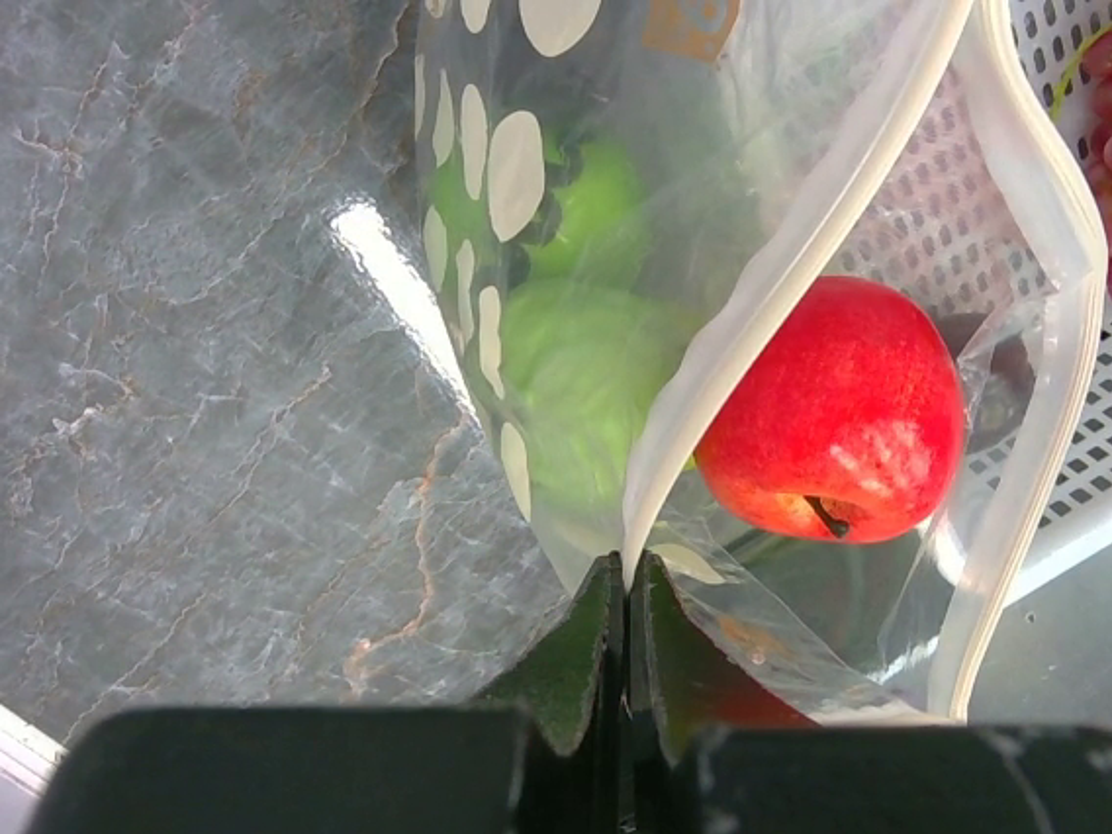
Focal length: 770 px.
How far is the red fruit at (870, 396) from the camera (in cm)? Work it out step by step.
Physical span: about 7.2 cm
Endpoints: (780, 532), (925, 314)
Span in pixels = sqrt((925 - 780)^2 + (532 - 314)^2) = 262 px
Distance = focal length * physical span / span in pixels = 770 * 7.2 / 262 = 21.2 cm
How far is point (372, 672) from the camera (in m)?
0.402
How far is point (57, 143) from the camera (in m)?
0.282
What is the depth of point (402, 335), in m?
0.336
